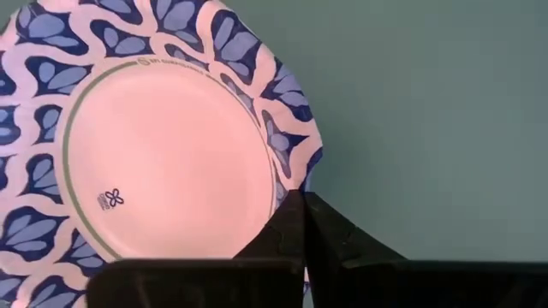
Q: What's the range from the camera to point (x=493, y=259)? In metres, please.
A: ~0.184 metres
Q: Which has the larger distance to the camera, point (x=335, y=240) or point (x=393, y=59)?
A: point (x=393, y=59)
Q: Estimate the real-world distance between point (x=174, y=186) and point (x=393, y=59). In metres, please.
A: ~0.151 metres
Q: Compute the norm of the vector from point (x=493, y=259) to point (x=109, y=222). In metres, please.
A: ~0.250 metres
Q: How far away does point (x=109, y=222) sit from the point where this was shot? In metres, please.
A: ~0.171 metres
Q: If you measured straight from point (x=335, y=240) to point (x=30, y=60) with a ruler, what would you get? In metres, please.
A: ~0.175 metres
